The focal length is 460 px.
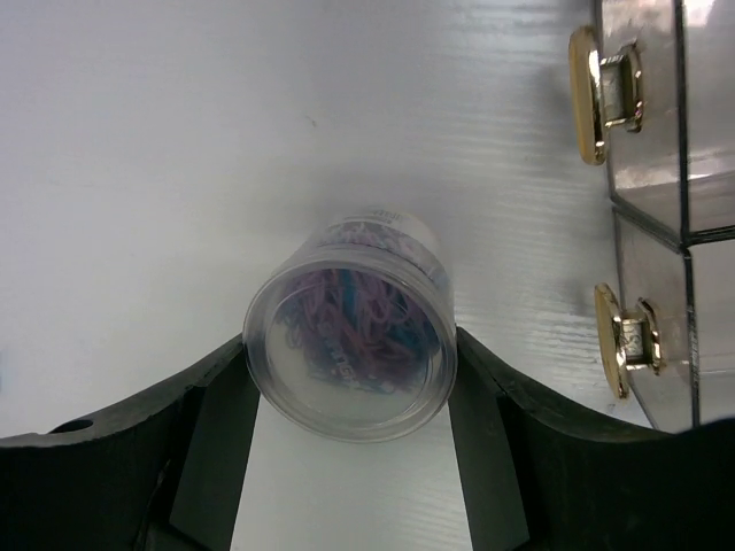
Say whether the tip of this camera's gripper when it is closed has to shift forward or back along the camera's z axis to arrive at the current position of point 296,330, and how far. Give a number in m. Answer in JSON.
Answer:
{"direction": "back", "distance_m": 0.029}

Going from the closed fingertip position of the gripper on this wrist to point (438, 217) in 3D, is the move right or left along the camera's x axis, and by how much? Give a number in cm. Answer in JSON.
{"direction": "right", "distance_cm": 3.3}

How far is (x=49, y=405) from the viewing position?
268 millimetres

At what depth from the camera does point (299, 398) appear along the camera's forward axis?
0.414 feet

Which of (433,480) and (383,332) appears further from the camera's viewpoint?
(433,480)

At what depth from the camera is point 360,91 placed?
0.176 meters

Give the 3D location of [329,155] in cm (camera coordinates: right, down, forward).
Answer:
(-1.7, -5.1, 18.7)

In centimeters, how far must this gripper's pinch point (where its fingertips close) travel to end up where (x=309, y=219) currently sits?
6.9

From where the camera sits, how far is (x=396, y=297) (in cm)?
11.5

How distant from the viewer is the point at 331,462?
0.779 feet

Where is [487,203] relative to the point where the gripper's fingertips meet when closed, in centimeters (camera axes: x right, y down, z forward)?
(5.2, -4.9, 3.1)

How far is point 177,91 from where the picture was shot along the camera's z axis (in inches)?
7.53

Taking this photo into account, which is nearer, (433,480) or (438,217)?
(438,217)

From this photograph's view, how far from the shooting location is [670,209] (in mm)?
119

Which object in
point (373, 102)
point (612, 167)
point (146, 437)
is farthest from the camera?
point (373, 102)

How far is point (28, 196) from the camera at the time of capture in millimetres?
224

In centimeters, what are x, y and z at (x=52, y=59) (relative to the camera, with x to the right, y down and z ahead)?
(-14.0, -9.7, 19.8)

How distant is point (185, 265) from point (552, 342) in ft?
0.564

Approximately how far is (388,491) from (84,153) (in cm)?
22.4

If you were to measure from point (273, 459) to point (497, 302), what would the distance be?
14.8 centimetres

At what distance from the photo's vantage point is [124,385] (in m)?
0.251

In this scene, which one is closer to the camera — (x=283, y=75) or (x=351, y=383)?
(x=351, y=383)

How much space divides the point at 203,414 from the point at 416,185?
12.3cm

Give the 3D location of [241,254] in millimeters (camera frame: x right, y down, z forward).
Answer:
(-59, -11, 209)

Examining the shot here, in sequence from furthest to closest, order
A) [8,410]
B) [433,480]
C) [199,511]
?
[8,410]
[433,480]
[199,511]

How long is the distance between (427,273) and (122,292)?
0.579ft

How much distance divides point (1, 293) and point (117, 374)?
78 mm
